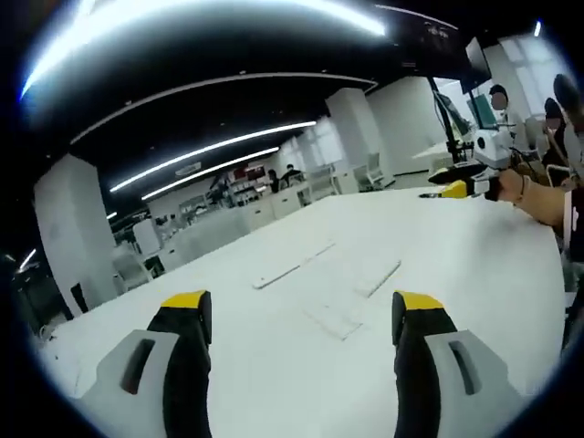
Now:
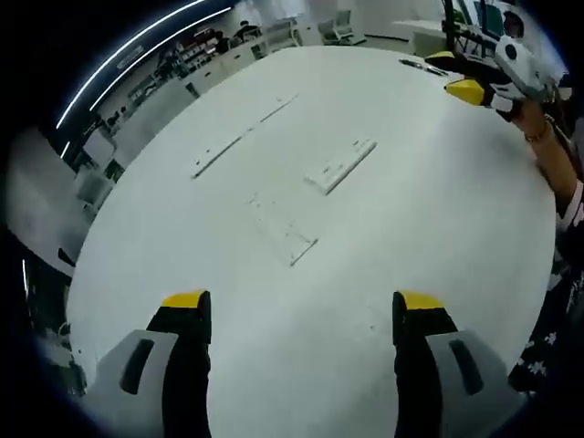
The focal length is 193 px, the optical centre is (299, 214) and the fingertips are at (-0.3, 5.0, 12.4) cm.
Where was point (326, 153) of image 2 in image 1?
[366, 270]
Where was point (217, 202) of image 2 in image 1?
[281, 306]
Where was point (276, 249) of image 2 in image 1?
[328, 332]
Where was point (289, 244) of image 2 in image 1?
[340, 327]
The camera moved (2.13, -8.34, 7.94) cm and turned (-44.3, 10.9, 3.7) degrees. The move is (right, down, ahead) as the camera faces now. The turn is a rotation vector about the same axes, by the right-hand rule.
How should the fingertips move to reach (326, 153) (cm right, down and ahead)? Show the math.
Match in image 1: (366, 270)
Lens distortion: too large to triangulate
Depth ~ 24.8 cm
Right of the camera ~ 3.6 cm
Down from the camera ~ -8.1 cm
Offset = (right, down, depth) - fingertips = (3.6, -8.1, 24.8) - (-0.3, 5.0, 12.4) = (3.9, -13.1, 12.4) cm
Is that point where the fingertips would close? no
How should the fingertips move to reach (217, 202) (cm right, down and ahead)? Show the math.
Match in image 1: (281, 306)
Lens distortion: too large to triangulate
Depth ~ 26.9 cm
Right of the camera ~ -12.2 cm
Down from the camera ~ -1.8 cm
Offset = (right, down, depth) - fingertips = (-12.2, -1.8, 26.9) - (-0.3, 5.0, 12.4) = (-11.9, -6.8, 14.5) cm
Is that point where the fingertips would close? no
